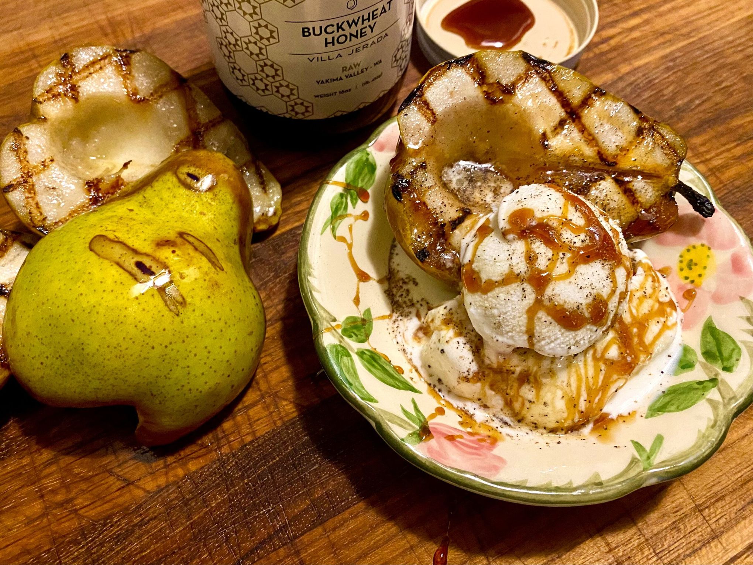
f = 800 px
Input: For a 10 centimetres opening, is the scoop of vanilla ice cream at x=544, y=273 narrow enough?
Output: Yes
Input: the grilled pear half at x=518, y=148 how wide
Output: About 9 centimetres
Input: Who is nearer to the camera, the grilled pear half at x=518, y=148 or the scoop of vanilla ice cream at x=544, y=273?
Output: The scoop of vanilla ice cream
